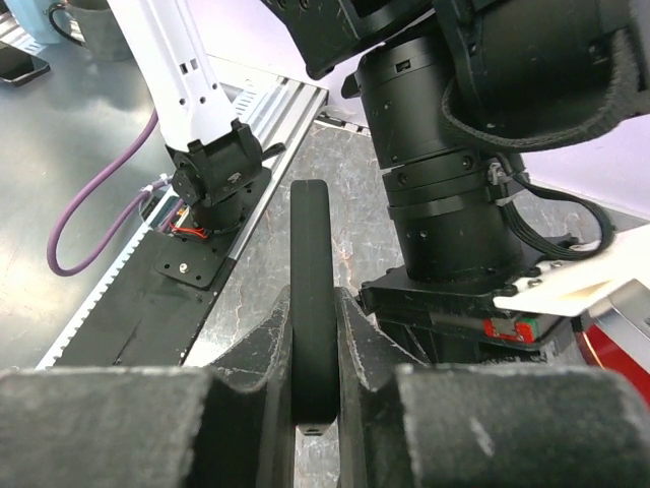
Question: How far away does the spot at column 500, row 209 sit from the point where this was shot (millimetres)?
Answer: 178 mm.

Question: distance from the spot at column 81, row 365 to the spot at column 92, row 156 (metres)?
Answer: 0.301 m.

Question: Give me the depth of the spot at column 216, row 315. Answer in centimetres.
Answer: 44.3 cm.

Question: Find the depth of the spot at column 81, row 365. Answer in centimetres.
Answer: 39.5 cm.

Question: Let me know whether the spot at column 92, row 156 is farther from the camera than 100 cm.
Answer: No.

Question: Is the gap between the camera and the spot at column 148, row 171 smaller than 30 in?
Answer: Yes.

